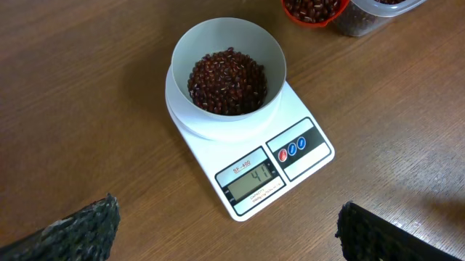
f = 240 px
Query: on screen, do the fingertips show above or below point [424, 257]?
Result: above
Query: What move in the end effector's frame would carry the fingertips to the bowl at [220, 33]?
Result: left: 0.014 meters; up: 0.053 meters; forward: 0.227 meters
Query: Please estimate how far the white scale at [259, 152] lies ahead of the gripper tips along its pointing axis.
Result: approximately 0.173 meters
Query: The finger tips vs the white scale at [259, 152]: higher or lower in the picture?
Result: lower
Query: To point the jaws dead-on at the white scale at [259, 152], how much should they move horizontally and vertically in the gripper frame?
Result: right: 0.032 meters; down: 0.076 meters
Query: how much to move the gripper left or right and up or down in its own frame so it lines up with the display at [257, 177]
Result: right: 0.030 meters; down: 0.099 meters
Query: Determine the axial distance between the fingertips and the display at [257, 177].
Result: approximately 0.155 meters
